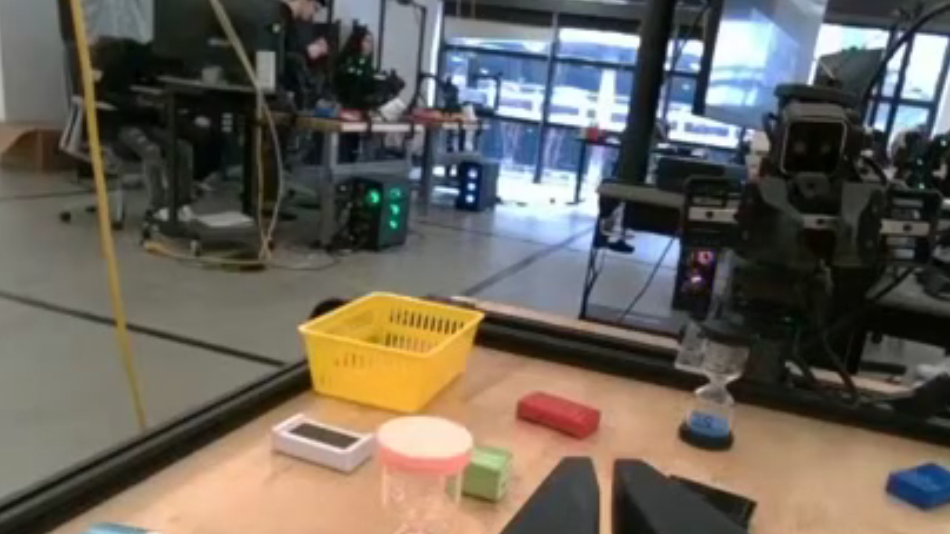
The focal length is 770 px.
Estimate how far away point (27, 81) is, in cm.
514.2
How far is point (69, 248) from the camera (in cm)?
396.4
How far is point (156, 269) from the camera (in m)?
3.80
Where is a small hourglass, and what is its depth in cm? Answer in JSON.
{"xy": [713, 356], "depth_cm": 62.8}
